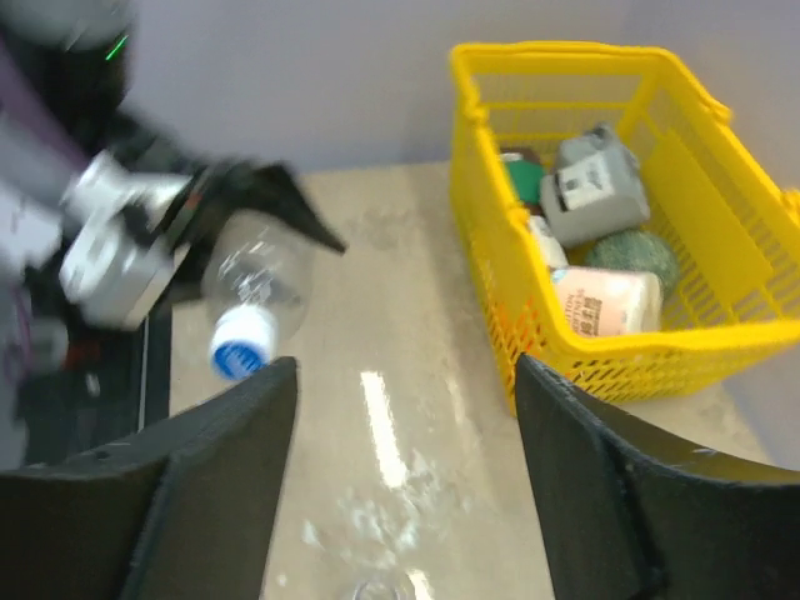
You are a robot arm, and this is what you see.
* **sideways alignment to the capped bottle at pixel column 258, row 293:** 7.9cm left
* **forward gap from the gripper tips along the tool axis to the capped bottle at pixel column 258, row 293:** 9.1cm
